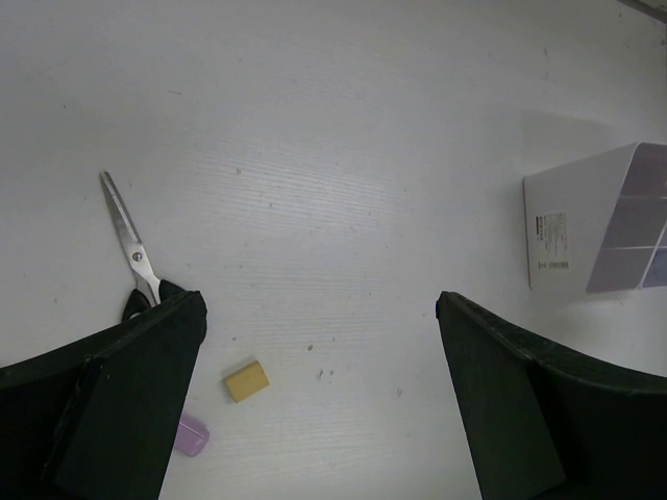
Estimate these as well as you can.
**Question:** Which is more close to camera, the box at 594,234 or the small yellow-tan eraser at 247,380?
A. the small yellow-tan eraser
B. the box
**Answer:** A.

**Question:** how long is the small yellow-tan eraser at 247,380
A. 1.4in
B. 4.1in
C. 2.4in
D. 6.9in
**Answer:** A.

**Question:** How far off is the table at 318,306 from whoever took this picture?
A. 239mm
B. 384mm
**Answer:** B.

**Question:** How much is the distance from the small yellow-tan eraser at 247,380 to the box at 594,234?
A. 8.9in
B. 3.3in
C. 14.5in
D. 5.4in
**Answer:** C.

